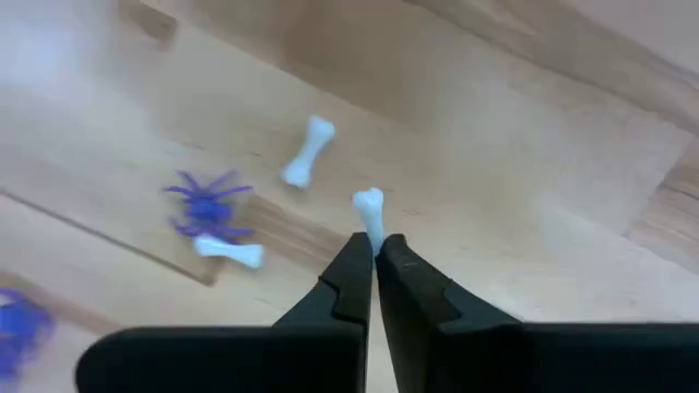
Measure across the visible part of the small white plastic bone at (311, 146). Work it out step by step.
Actual size ≈ 2.6 cm
Endpoints: (293, 184), (325, 120)
Apparent size = √((325 - 293)² + (184 - 120)²) = 72 px
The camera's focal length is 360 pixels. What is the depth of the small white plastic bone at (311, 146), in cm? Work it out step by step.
Depth = focal length · actual size / apparent size = 360 · 2.6 / 72 = 13.0 cm
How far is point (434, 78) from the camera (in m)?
0.118
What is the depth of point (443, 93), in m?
0.119
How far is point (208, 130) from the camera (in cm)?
12.5
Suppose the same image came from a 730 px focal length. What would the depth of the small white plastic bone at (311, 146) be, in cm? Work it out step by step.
Depth = focal length · actual size / apparent size = 730 · 2.6 / 72 = 26.4 cm
